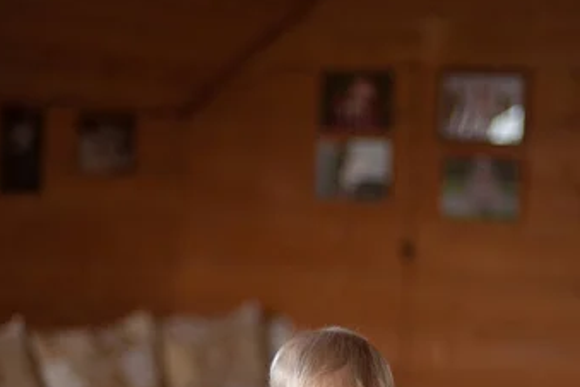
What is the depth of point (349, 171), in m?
4.484
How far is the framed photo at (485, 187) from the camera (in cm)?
435.5
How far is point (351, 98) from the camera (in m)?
4.453
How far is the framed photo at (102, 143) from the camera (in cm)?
441.6
